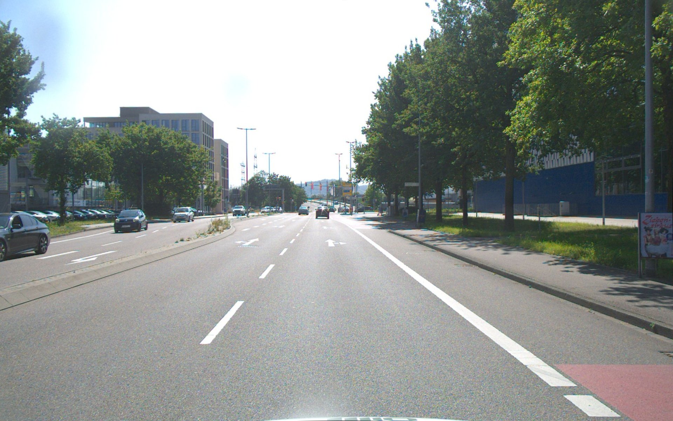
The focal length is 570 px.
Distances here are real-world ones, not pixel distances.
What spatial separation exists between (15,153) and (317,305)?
1252 inches

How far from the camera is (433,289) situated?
10869 millimetres

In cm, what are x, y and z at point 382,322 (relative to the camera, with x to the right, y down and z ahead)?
(56, 149, 772)

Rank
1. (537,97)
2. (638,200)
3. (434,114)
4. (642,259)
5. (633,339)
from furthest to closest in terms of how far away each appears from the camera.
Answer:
(638,200) → (434,114) → (537,97) → (642,259) → (633,339)

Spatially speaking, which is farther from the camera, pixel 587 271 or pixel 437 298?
pixel 587 271

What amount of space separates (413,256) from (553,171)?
4727cm

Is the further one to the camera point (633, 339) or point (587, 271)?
point (587, 271)

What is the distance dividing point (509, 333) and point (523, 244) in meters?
13.4

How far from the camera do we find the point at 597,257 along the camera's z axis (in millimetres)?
14651

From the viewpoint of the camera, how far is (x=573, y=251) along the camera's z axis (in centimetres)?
1604

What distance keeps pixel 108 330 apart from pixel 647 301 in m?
7.80

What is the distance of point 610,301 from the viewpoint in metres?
8.82

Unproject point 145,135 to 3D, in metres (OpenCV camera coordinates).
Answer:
(-23.06, -8.05, 66.63)

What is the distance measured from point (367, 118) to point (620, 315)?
5341 centimetres

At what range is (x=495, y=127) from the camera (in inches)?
1351

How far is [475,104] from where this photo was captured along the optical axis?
30.0 meters

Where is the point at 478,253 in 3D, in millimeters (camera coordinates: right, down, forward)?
(4337, 1389, 17924)

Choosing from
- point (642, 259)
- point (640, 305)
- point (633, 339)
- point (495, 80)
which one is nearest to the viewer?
point (633, 339)

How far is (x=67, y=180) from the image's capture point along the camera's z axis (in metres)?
50.7

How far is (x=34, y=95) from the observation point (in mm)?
31214

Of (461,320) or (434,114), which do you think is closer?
(461,320)

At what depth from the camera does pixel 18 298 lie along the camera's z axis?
8.81 metres

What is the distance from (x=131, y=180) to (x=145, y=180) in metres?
1.94
